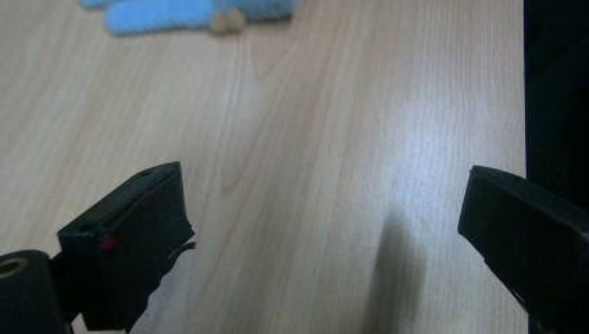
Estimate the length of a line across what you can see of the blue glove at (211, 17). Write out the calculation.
Real size: about 9.4 cm
Edges: (106, 17), (282, 17)
Apparent size = 282 - 106 = 176 px
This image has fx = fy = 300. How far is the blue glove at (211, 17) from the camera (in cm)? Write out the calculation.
Depth = focal length * real size / apparent size = 300 * 9.4 / 176 = 16.0 cm
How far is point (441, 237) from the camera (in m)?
0.122
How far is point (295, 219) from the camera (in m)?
0.126
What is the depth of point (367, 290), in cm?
11.6
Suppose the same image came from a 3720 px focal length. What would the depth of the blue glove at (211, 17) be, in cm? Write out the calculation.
Depth = focal length * real size / apparent size = 3720 * 9.4 / 176 = 198.7 cm
